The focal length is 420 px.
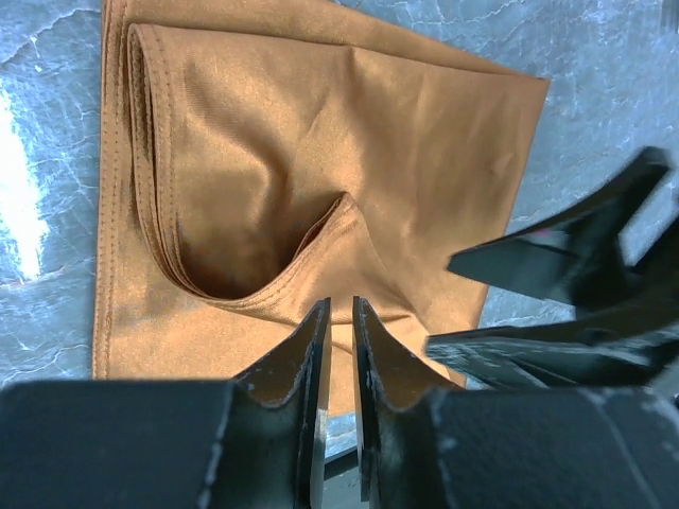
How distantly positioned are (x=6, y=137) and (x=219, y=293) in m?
0.108

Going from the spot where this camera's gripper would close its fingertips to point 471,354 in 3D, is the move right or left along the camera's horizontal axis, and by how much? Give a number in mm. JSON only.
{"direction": "right", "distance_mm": 62}

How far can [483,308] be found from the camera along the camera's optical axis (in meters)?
0.332

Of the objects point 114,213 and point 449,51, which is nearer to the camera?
point 114,213

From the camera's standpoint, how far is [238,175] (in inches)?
7.89

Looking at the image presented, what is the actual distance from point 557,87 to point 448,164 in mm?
101

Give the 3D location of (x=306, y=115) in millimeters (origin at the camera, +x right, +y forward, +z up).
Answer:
(-19, 205, 70)

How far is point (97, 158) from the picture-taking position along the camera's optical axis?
17.0cm

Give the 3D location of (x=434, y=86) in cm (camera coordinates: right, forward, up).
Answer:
(5.0, 23.4, 9.6)

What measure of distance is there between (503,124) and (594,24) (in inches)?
3.73

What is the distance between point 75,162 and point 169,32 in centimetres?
6.5

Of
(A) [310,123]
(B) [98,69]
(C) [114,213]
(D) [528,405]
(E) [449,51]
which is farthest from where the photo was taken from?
(E) [449,51]

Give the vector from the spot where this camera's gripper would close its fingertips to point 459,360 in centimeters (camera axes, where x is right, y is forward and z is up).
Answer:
(5.8, 5.6, -3.3)

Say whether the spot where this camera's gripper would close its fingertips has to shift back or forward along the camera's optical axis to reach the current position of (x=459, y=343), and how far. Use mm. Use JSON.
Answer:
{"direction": "forward", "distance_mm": 49}

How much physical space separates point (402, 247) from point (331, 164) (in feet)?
0.252

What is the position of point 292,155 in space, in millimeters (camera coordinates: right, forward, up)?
(-27, 209, 51)

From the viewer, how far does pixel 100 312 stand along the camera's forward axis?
19.4 cm

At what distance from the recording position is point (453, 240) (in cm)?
28.7

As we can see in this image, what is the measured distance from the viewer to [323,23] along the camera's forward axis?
0.632 ft

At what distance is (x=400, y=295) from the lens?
281 mm

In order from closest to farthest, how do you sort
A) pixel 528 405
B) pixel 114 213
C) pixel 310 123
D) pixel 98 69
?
pixel 528 405 → pixel 98 69 → pixel 114 213 → pixel 310 123

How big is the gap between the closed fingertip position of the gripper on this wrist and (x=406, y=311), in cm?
14.5

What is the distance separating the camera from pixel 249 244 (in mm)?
216

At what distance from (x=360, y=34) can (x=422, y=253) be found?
138 mm

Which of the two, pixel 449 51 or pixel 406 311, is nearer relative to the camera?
pixel 449 51

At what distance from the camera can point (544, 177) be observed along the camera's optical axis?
0.310 m

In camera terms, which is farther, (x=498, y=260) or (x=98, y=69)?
(x=498, y=260)
